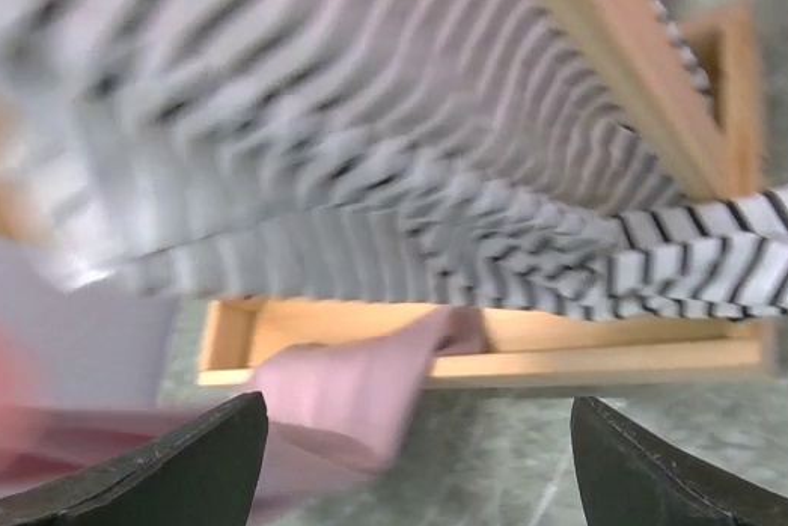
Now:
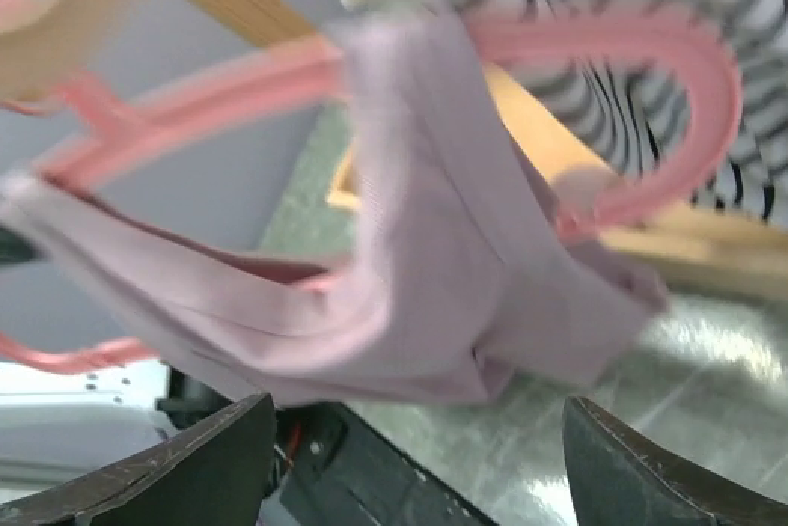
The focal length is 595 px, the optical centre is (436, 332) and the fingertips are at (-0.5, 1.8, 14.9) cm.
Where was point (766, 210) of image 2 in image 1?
[560, 309]
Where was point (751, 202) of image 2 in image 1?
[545, 305]
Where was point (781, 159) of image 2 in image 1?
[552, 267]
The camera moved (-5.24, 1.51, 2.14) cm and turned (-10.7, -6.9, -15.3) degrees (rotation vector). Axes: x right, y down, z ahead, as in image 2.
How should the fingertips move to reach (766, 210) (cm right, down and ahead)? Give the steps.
Match in image 1: (560, 309)
Lens distortion: small
With the camera's turn undone = (560, 309) rotated by (10.7, 6.9, 15.3) degrees = (657, 240)
Parallax in x = 657 - 766 = -109 px
Pixels from centre = 657 - 436 = 221 px
Depth = (focal length * move right - pixels from centre * move ahead) / parallax = (595 * (-5.24) - 221 * 2.14) / (-109) = (-3117.8 - 472.94) / (-109) = -3590.74 / (-109) = 32.9 cm
Right of the camera ≈ 18.5 cm
Down from the camera ≈ -6.9 cm
Offset = (right, down, depth) - fingertips = (18.5, -6.9, 32.9) - (-0.5, 1.8, 14.9) = (19.0, -8.7, 18.0) cm
Between the fingers? no
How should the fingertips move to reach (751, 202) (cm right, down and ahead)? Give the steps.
Match in image 1: (545, 305)
Lens distortion: small
With the camera's turn undone = (545, 305) rotated by (10.7, 6.9, 15.3) degrees = (642, 232)
Parallax in x = 642 - 751 = -109 px
Pixels from centre = 642 - 436 = 206 px
Depth = (focal length * move right - pixels from centre * move ahead) / parallax = (595 * (-5.24) - 206 * 2.14) / (-109) = (-3117.8 - 440.84) / (-109) = -3558.64 / (-109) = 32.6 cm
Right of the camera ≈ 17.4 cm
Down from the camera ≈ -7.2 cm
Offset = (right, down, depth) - fingertips = (17.4, -7.2, 32.6) - (-0.5, 1.8, 14.9) = (17.9, -9.0, 17.7) cm
Between the fingers? no
